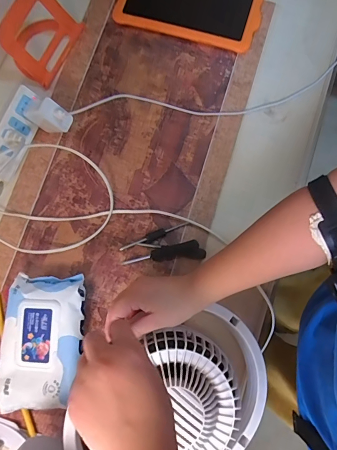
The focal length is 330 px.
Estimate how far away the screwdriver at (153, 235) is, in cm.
54.7
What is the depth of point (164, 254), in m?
0.530
